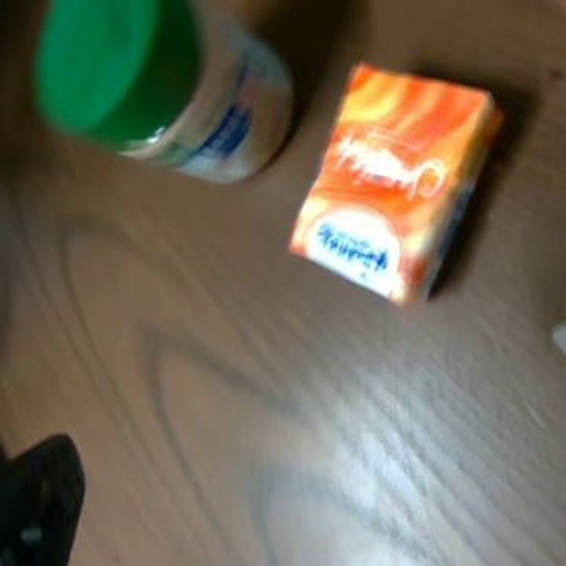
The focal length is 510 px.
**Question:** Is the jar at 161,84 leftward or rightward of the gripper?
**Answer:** Left.

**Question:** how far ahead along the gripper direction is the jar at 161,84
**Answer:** I'd say 111 millimeters.

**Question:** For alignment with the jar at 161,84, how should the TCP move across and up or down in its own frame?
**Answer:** Shift 55 millimeters to the left and 60 millimeters up.

